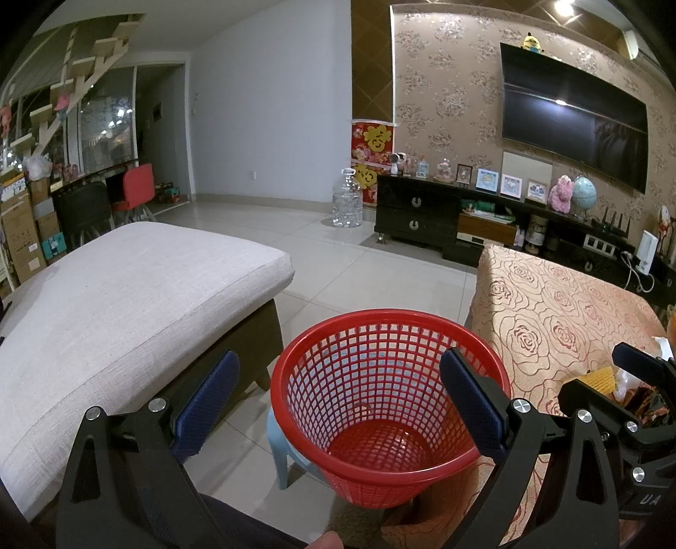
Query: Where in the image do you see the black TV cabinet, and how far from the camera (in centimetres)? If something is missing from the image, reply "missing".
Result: (415,215), 144.6 cm
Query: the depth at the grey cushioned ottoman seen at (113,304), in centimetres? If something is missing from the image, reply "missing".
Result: 33.5
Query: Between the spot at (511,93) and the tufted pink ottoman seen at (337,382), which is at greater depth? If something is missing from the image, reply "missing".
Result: missing
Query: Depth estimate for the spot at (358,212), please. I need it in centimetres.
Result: 193.1
